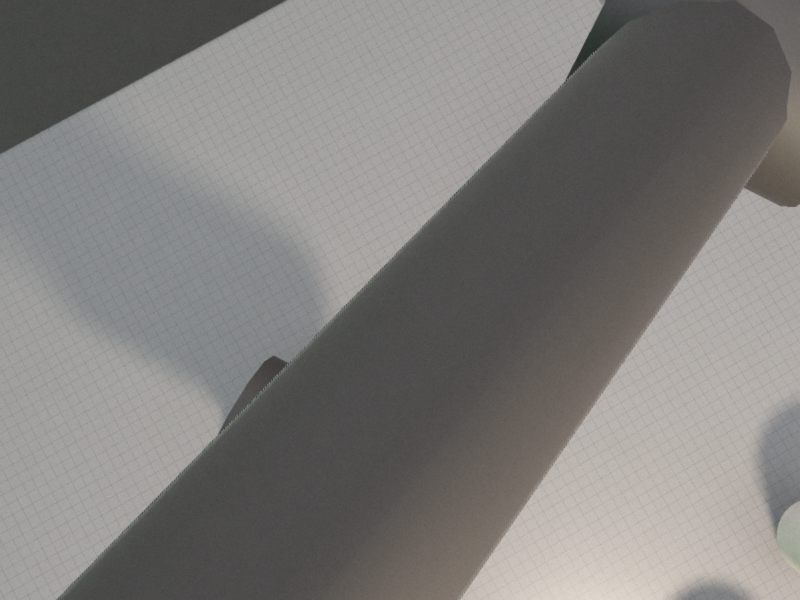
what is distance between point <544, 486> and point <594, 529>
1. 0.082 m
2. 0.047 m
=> 2
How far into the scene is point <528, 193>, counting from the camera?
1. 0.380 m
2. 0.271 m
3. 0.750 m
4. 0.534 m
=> 2
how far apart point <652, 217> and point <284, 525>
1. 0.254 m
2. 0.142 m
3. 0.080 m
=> 2
